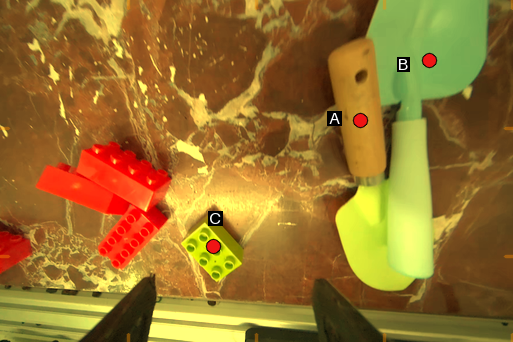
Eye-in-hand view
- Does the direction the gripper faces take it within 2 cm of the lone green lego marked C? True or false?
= false
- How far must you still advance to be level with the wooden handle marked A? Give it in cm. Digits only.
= 5.8
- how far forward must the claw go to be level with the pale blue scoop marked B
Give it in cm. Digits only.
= 7.9
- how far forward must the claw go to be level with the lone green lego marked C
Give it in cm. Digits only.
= 6.2
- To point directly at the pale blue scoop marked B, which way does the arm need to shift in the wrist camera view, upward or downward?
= up
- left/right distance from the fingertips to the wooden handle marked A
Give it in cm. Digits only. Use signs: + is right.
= 8.0
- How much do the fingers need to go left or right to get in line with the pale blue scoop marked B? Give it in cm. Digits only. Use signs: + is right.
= 12.8
